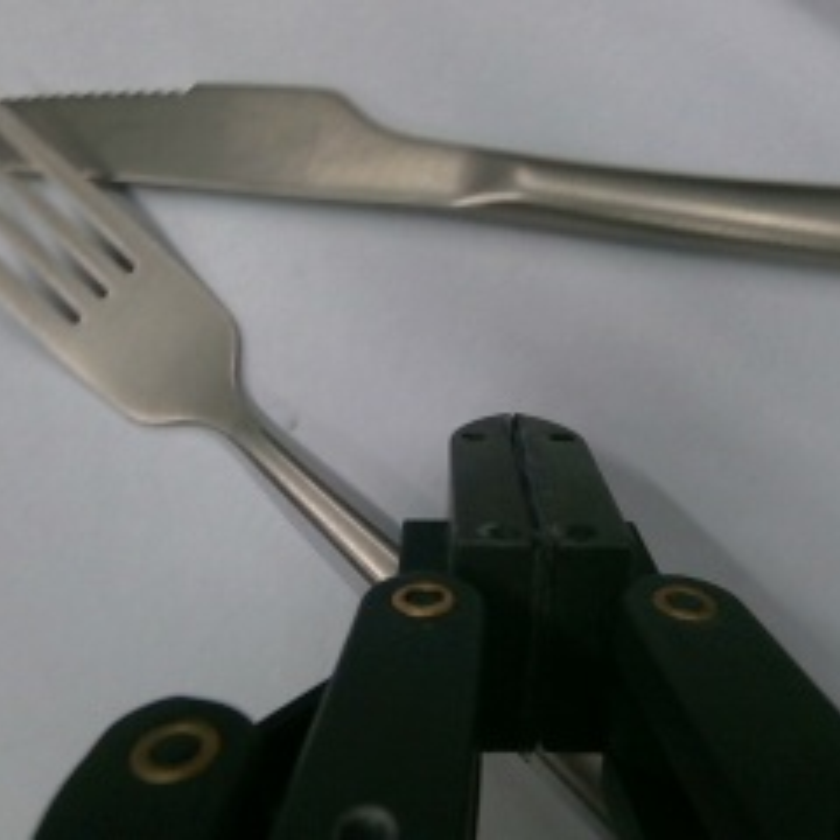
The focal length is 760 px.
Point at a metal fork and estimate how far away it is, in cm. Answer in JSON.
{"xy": [120, 309], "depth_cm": 12.2}
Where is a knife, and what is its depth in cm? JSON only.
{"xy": [225, 138], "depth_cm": 12.7}
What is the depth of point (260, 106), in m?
0.13
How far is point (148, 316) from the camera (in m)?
0.12
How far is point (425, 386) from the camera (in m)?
0.12
